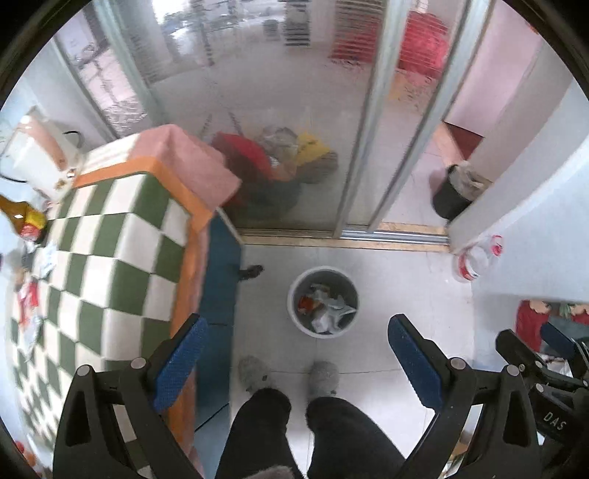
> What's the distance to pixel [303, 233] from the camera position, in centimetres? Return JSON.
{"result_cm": 106.1}
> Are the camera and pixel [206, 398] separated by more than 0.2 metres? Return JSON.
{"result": true}
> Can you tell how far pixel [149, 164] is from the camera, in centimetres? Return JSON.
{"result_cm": 29.8}
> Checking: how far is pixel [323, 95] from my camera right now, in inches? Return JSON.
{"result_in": 16.0}
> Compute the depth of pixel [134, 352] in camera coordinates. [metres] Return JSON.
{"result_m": 0.234}
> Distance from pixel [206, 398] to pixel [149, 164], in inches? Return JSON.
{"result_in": 25.6}
